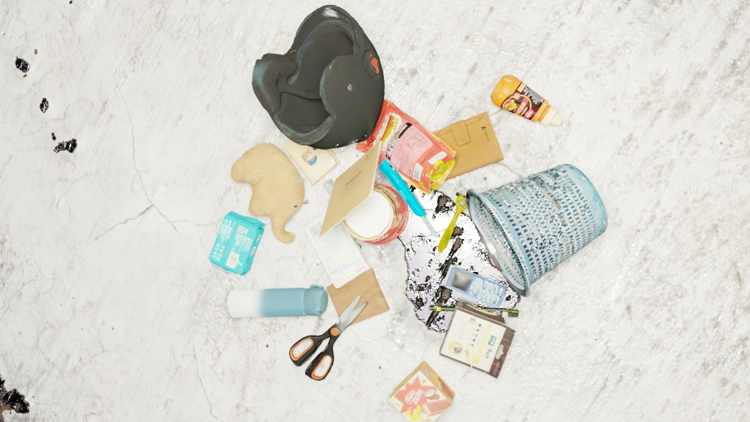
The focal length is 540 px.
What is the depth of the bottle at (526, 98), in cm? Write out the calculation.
Edges: (495, 86), (562, 120)
Real size across the line of sight: about 14.9 cm
Size in the image = sqrt((562 - 495)^2 + (120 - 86)^2) = 75 px
Depth = focal length * real size / size in the image = 540 * 14.9 / 75 = 107.3 cm
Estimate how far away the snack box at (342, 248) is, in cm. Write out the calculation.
Edges: (318, 218), (354, 279)
Real size across the line of sight: about 15.4 cm
Size in the image = sqrt((354 - 318)^2 + (279 - 218)^2) = 71 px
Depth = focal length * real size / size in the image = 540 * 15.4 / 71 = 117.1 cm
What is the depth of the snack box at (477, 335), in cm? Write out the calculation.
Edges: (448, 327), (508, 351)
Real size across the line of sight: about 13.2 cm
Size in the image = sqrt((508 - 448)^2 + (351 - 327)^2) = 65 px
Depth = focal length * real size / size in the image = 540 * 13.2 / 65 = 109.7 cm
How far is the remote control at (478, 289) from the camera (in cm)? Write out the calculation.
Edges: (446, 276), (505, 299)
Real size across the line of sight: about 13.2 cm
Size in the image = sqrt((505 - 446)^2 + (299 - 276)^2) = 63 px
Depth = focal length * real size / size in the image = 540 * 13.2 / 63 = 113.1 cm
